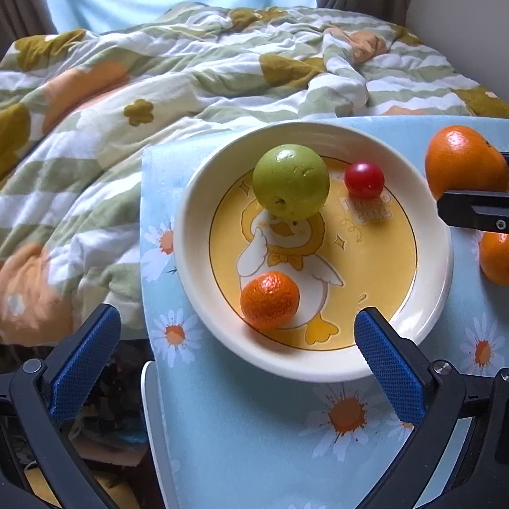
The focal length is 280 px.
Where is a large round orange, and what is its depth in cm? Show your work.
Position in the image: (269, 298)
Opposite edges: (244, 317), (297, 285)
Size in pixels = sqrt((297 - 244)^2 + (317 - 285)^2) = 62 px
Physical size: about 3.6 cm
Depth = focal length * physical size / size in pixels = 280 * 3.6 / 62 = 16.3 cm
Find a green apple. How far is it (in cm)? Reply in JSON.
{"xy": [289, 176], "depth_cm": 17.0}
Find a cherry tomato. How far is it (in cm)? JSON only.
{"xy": [362, 178], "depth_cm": 19.7}
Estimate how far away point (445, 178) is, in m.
0.112
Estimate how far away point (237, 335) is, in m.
0.150
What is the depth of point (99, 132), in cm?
50.5
